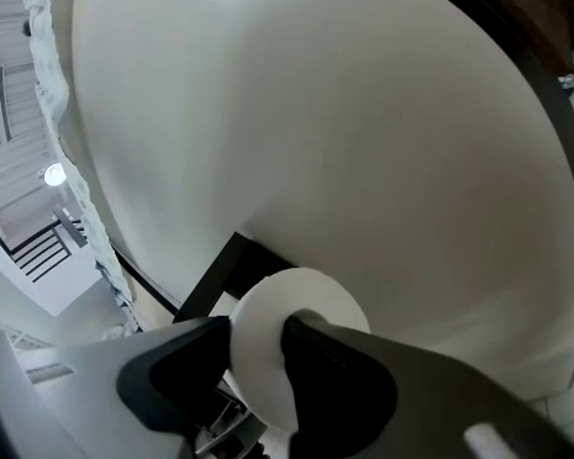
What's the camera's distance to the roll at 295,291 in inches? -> 3.9
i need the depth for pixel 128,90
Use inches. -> 4.7
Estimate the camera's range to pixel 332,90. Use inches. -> 3.3
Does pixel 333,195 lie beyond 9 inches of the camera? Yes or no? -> No.
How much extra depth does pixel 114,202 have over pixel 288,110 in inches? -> 8.3
